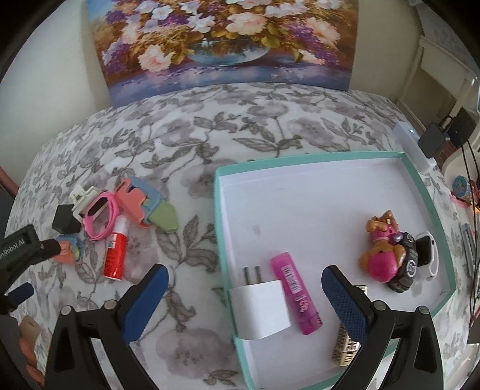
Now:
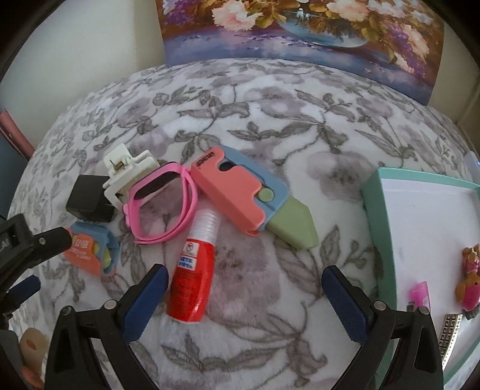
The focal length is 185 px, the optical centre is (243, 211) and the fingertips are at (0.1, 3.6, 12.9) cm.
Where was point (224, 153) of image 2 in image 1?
[130, 181]
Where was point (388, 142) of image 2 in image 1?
[267, 139]
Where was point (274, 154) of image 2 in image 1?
[163, 175]
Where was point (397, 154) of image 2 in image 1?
[272, 148]
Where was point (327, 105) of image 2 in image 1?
[214, 124]
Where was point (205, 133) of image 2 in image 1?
[128, 167]
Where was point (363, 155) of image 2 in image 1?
[232, 158]
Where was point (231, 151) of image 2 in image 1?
[135, 179]
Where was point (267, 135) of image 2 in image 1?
[162, 161]
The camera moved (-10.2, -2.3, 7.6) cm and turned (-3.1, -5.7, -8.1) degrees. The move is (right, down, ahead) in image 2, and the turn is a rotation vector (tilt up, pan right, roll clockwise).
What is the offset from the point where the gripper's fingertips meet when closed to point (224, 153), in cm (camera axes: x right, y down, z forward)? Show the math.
Same point in image 1: (130, 181)
Lens distortion: too large to triangulate
Depth by eye ≈ 13.6 cm
Right of the camera ≈ -1.4 cm
Down from the camera ≈ -4.5 cm
From the fingertips = (right, down, depth) - fingertips = (-1.4, -4.5, 13.6) - (0.1, 3.6, 12.9) = (-1.5, -8.1, 0.7) cm
Between the fingers? no
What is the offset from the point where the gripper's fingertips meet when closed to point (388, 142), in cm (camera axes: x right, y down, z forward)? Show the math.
Same point in image 1: (267, 139)
Lens distortion: too large to triangulate
Depth by eye ≈ 15.8 cm
Right of the camera ≈ 17.5 cm
Down from the camera ≈ -8.3 cm
From the fingertips = (right, down, depth) - fingertips = (17.5, -8.3, 15.8) - (0.1, 3.6, 12.9) = (17.4, -11.9, 2.9) cm
Between the fingers? no
